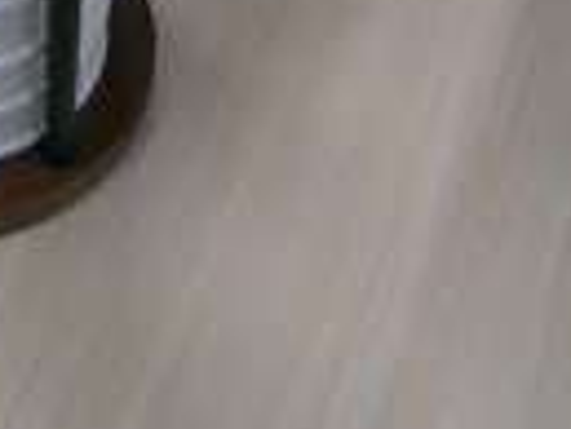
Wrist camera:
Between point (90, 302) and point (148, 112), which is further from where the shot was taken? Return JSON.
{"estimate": "point (148, 112)"}
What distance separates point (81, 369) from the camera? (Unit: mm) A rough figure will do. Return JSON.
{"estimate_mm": 200}
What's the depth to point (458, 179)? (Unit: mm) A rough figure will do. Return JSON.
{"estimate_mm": 253}
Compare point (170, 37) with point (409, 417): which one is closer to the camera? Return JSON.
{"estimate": "point (409, 417)"}
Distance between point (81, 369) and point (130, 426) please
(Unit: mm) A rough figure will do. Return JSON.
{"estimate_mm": 16}
